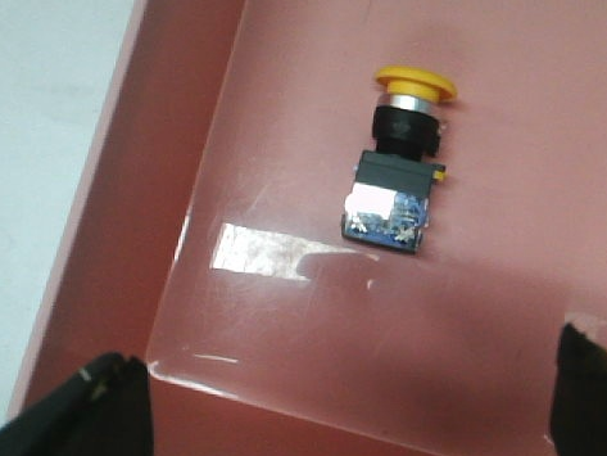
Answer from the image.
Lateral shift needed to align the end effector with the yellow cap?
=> 25 millimeters right.
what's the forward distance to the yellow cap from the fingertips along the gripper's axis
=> ~179 millimeters.
